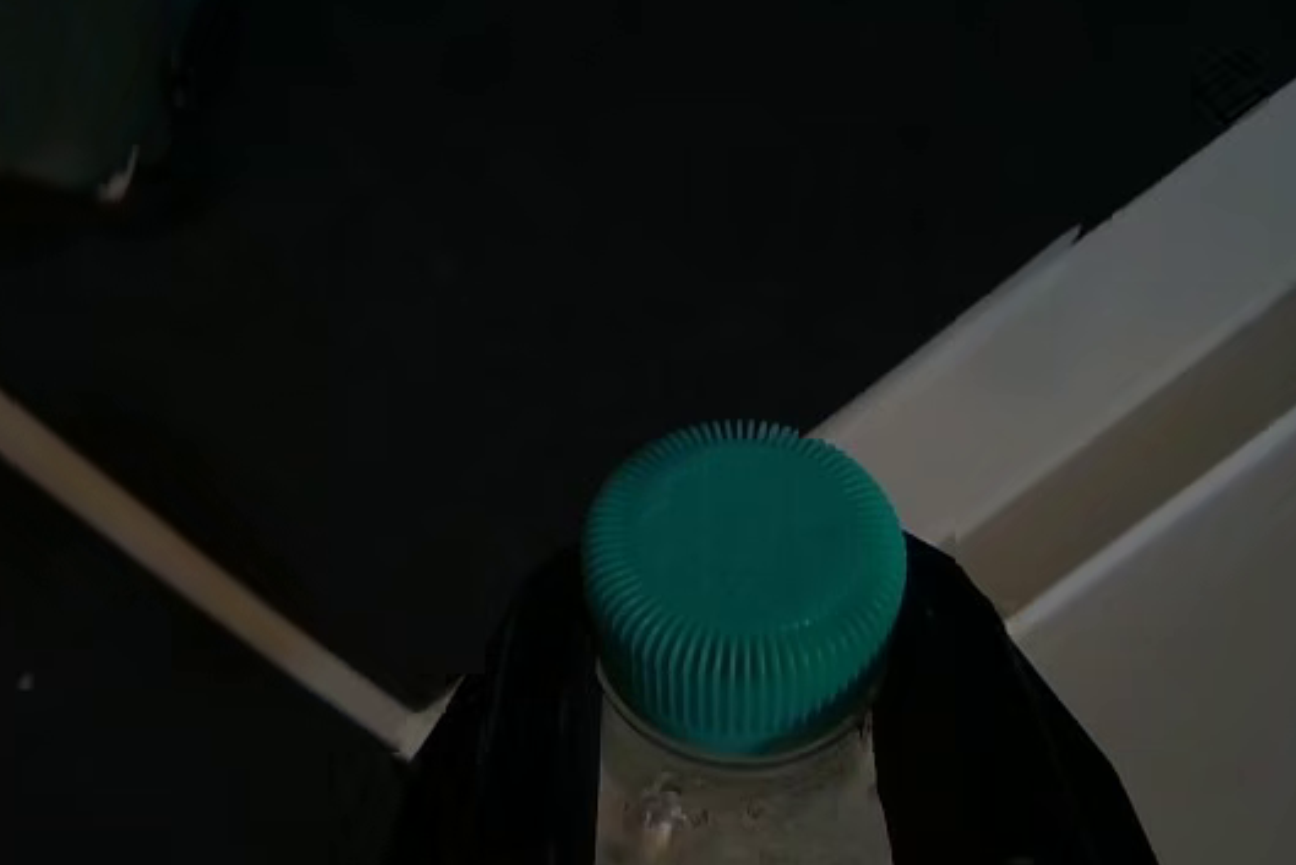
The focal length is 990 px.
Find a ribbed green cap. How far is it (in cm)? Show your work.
Position in the image: (743, 547)
Endpoints: (744, 422), (744, 755)
Apparent size = 755 − 422 = 333 px
Physical size ≈ 3.0 cm
Distance = focal length × physical size / apparent size = 990 × 3.0 / 333 = 8.9 cm
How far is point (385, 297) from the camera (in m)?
0.540
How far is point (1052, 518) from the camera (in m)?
0.655
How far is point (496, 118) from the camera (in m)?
0.520
